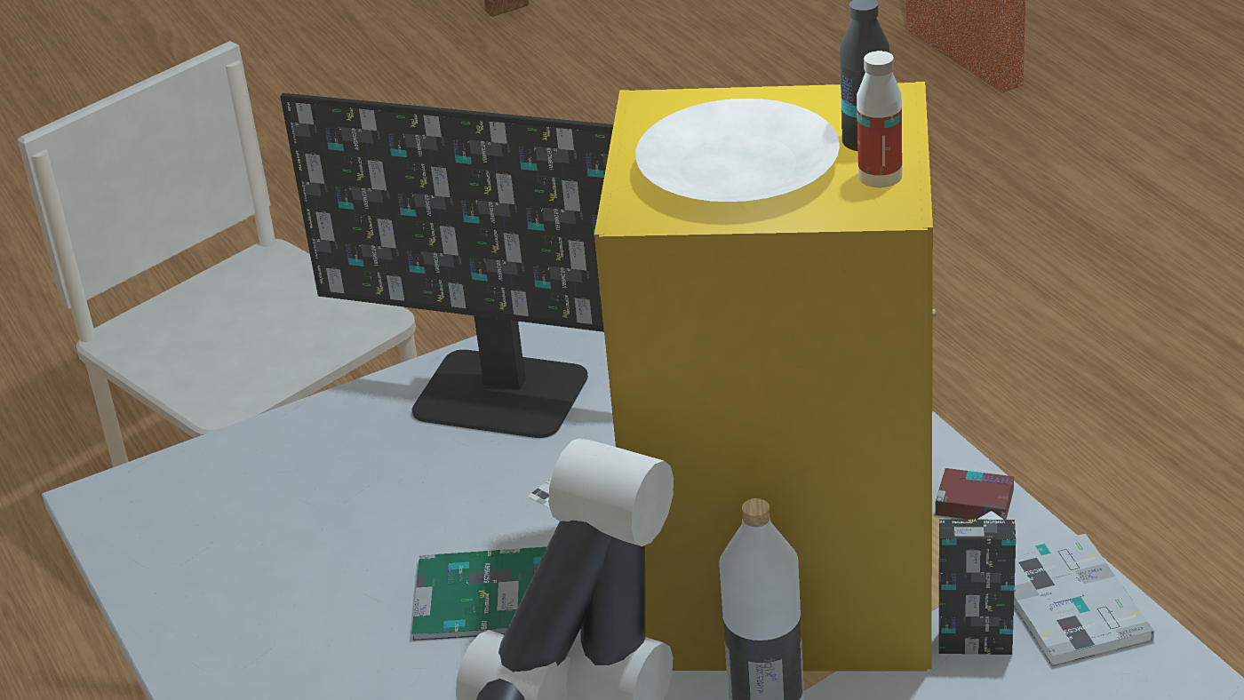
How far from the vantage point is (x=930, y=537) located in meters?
2.528

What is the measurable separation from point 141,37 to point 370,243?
285.2 centimetres

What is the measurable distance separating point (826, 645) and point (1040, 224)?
7.241ft

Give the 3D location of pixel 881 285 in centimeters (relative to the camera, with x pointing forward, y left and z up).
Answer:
(233.1, -27.2, 6.8)

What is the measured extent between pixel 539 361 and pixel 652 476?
88.4 centimetres

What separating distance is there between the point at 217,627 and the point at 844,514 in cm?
83.3

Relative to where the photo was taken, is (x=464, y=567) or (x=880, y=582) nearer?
(x=880, y=582)

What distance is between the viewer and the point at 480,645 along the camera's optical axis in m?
2.470

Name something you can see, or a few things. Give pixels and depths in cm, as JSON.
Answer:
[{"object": "monitor", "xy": [459, 238], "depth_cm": 302.0}]

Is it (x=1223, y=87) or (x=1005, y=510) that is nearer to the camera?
(x=1005, y=510)

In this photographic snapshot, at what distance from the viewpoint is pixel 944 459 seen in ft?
9.740

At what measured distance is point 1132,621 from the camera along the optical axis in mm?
2659

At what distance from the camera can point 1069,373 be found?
4.221m

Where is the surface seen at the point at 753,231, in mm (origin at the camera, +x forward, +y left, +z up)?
(2310, -136, 123)

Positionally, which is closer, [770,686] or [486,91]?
[770,686]

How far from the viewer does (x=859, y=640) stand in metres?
2.624

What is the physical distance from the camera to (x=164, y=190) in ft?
12.302

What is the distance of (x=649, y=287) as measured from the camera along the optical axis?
2357 mm
